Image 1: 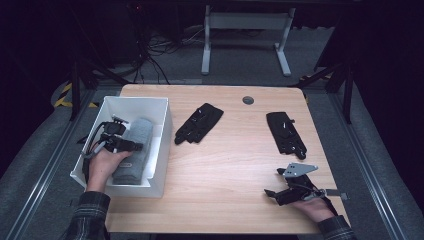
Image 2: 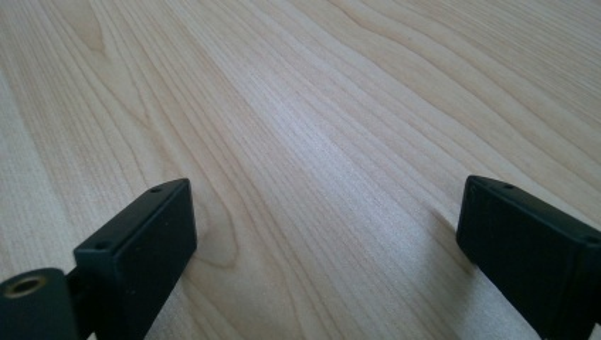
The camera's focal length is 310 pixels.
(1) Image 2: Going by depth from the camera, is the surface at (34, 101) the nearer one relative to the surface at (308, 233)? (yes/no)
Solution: No
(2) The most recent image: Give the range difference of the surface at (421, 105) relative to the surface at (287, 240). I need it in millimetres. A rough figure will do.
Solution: Around 26 mm, I think.
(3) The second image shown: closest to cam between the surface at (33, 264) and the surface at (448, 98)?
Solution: That's the surface at (33, 264).
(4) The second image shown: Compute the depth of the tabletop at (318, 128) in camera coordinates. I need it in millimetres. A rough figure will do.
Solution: That's 120 mm.
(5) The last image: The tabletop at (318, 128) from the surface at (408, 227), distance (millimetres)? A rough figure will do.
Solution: About 49 mm.
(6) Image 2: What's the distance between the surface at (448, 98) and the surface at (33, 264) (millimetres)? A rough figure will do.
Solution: About 160 mm apart.
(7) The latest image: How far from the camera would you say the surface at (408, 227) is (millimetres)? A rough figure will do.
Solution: The surface at (408, 227) sits about 101 mm away.
